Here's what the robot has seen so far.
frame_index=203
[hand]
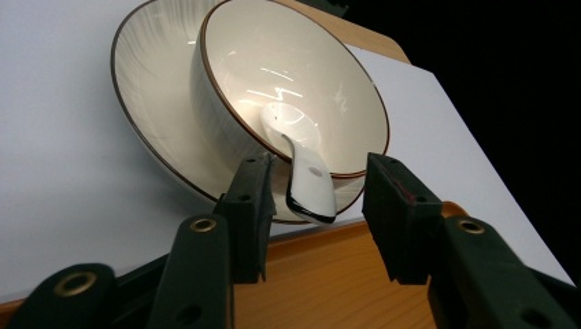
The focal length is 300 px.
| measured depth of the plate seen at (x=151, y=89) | 0.17 meters. |
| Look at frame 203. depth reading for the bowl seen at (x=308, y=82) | 0.20 meters. |
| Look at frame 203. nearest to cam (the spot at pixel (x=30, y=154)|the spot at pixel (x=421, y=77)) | The spot at pixel (x=30, y=154). |
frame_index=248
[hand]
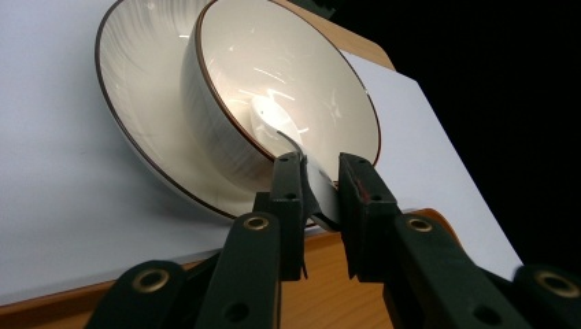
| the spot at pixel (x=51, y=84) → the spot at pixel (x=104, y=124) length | 0.03 meters. |
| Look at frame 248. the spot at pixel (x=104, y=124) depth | 0.15 meters. |
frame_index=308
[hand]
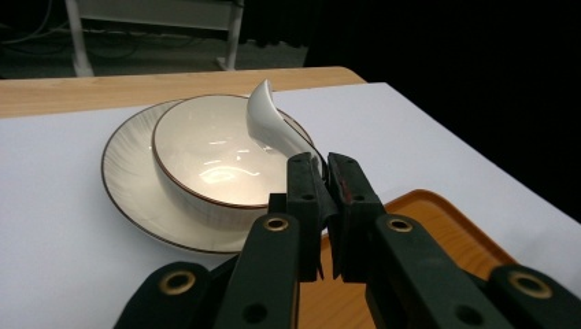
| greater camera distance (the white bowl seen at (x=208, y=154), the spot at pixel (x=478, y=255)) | The spot at pixel (x=478, y=255). |
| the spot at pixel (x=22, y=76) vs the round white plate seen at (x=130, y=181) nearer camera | The round white plate seen at (x=130, y=181). |
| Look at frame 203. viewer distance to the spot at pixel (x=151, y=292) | 0.06 meters. |
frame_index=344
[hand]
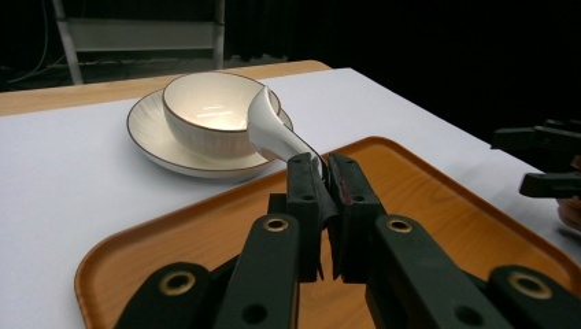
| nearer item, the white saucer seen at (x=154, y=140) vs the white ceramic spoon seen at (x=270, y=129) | The white ceramic spoon. |
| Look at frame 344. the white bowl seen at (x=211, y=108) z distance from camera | 0.34 meters. |
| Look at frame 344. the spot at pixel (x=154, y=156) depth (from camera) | 0.27 meters. |
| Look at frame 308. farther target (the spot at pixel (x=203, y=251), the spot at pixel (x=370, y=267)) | The spot at pixel (x=203, y=251). |
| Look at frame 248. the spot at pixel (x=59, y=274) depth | 0.12 meters. |
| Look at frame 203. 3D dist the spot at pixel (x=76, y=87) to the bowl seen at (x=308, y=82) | 0.14 meters. |
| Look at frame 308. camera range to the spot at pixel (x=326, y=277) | 0.23 meters. |
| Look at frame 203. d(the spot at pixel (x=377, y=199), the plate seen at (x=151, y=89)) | 0.15 meters. |
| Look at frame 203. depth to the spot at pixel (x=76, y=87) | 0.16 meters. |
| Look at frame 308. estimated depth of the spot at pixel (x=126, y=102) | 0.35 meters. |
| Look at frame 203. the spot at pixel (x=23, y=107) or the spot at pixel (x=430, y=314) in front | The spot at pixel (x=23, y=107). |
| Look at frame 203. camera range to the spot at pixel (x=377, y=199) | 0.09 meters. |
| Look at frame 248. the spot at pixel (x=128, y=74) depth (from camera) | 0.16 meters. |
